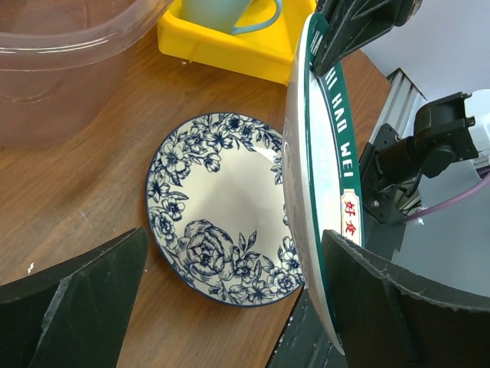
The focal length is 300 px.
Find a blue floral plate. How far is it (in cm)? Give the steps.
Pixel: (218, 220)
Endpoints: (205, 115), (234, 304)
Size in the image = √((234 - 205)² + (304 - 115)²) = 191 px
Real size ≈ 20.0 cm
Distance from the camera = focal length × real size / size in the image = 300 × 20.0 / 191 = 31.4 cm
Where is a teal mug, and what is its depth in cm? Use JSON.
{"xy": [215, 14], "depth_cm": 35.5}
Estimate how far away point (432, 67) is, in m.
0.629
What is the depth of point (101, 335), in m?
0.100
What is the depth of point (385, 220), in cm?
45.4
